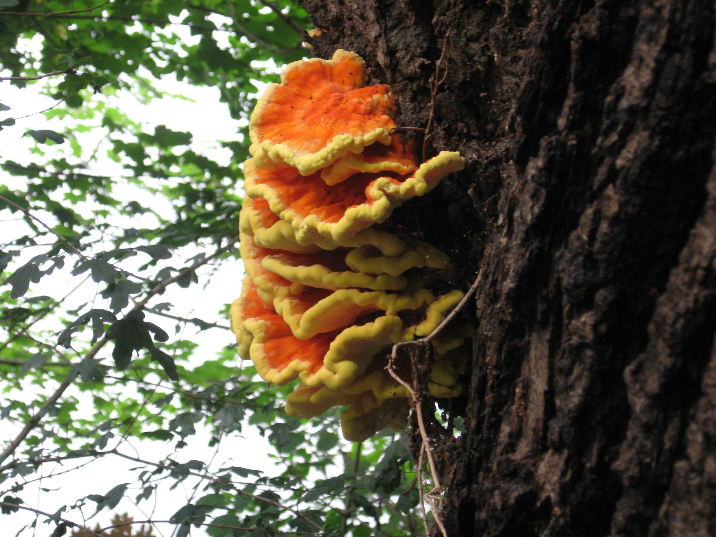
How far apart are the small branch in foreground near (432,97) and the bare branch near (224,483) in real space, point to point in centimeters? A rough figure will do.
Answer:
65
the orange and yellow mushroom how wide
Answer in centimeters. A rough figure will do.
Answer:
18
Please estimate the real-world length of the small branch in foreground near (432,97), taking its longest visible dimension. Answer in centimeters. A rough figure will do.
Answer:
13
